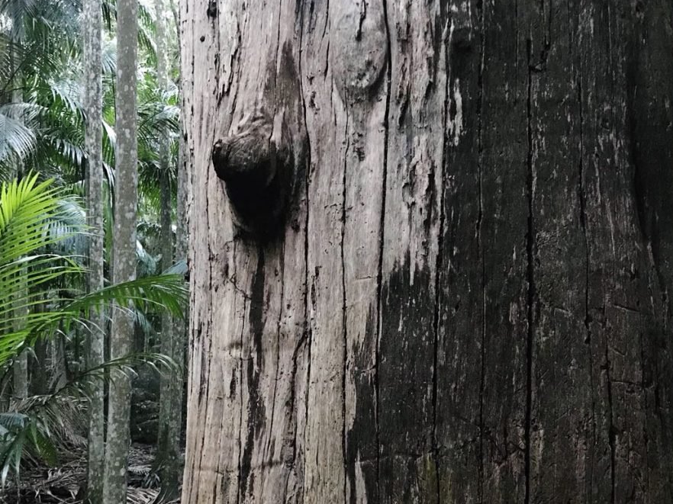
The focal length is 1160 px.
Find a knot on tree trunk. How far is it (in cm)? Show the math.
Location: (257, 174)
Edge pixels: (255, 116), (262, 239)
Span in pixels = √((262 − 255)² + (239 − 116)²) = 123 px
Actual span ≈ 23.5 cm
Distance = focal length × actual span / span in pixels = 1160 × 23.5 / 123 = 221.6 cm
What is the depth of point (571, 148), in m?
2.110
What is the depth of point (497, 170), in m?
2.114
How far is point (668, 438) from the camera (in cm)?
210.3
